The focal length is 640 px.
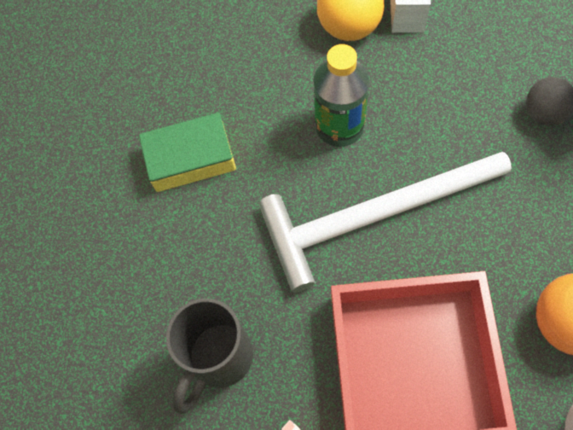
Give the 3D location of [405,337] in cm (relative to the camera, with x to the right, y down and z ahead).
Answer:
(12.7, 13.0, 68.0)

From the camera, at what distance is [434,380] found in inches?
26.02

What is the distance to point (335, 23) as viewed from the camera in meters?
0.781

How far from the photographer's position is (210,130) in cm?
75.3

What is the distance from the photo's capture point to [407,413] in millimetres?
651

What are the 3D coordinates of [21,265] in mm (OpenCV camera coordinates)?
(-299, 57, 741)

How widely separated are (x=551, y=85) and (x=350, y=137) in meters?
0.236

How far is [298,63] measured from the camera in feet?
2.695

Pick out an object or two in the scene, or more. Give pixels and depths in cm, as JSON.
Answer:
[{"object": "sponge", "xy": [187, 152], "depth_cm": 74.4}, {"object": "mug", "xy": [206, 347], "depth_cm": 68.8}, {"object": "ball", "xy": [551, 101], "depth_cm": 72.1}]

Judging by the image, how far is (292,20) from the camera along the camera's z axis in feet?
2.779

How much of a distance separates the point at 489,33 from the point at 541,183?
0.218 m

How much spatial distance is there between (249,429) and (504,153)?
0.416 meters

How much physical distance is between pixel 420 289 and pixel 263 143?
26.0cm

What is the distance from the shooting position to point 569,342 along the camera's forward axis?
615 millimetres

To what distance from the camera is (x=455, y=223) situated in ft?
2.386

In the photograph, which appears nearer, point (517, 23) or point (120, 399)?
point (120, 399)

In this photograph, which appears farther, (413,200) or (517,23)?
(517,23)

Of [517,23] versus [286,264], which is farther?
[517,23]
